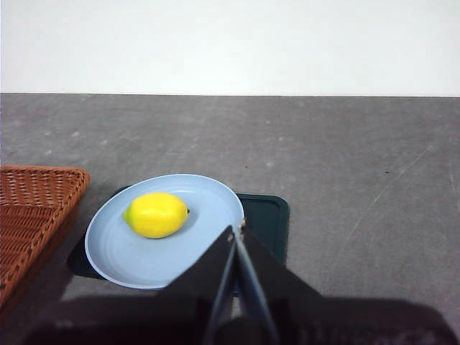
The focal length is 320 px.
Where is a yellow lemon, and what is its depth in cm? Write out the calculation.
Location: (157, 215)
Endpoints: (123, 215), (187, 215)
Size in the image = 187 - 123 = 64 px
True size ≈ 7.8 cm
Depth = focal length · true size / size in the image = 320 · 7.8 / 64 = 39.0 cm
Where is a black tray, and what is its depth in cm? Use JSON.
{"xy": [269, 215], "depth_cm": 45.3}
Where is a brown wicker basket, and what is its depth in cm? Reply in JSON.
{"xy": [29, 209], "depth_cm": 47.4}
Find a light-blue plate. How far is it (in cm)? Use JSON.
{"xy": [215, 202], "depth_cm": 46.3}
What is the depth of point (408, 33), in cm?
66.1
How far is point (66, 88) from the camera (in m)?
0.844
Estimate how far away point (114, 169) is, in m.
0.567
